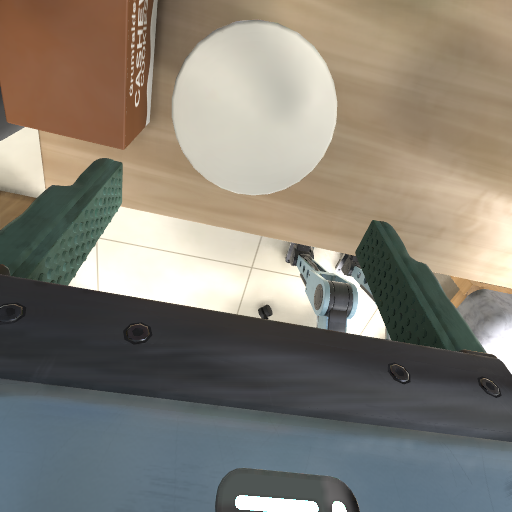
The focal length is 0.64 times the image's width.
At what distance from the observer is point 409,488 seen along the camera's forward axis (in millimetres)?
48

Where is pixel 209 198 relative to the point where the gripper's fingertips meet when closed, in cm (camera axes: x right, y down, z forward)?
(-4.6, -4.0, 19.9)

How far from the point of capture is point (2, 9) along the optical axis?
195 millimetres

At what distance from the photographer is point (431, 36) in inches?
10.56

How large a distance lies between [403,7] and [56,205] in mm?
292

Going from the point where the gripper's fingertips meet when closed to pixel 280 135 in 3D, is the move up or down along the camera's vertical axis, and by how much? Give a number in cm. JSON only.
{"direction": "up", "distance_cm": 5.5}

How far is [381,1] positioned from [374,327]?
4.871 ft

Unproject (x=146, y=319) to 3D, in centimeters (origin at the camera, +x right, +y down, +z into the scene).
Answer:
(-2.0, 1.2, 6.1)

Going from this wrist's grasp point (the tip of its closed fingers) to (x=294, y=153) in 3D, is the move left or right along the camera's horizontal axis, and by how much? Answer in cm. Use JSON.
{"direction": "right", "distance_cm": 2.7}

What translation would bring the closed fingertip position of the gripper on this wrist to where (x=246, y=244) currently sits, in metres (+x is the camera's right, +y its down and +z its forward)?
(-0.034, -0.024, 1.128)

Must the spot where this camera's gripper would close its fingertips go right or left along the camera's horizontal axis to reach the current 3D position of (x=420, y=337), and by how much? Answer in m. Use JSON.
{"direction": "right", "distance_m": 0.055}

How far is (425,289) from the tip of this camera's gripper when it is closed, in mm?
78

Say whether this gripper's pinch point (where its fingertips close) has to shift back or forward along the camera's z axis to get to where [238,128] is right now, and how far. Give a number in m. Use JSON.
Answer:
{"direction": "forward", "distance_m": 0.053}

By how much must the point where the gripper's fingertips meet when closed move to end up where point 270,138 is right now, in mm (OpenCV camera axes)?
(12, -53, 57)

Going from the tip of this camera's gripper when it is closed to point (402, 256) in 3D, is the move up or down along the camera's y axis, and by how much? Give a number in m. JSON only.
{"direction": "down", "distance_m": 0.020}

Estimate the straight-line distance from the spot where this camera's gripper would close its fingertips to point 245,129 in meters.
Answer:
0.079

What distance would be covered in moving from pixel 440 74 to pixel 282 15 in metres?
0.142

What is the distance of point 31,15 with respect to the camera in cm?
19.7

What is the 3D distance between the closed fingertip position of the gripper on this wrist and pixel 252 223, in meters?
0.218

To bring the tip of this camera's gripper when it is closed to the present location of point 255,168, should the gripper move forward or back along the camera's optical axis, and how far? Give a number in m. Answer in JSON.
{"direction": "forward", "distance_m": 0.068}
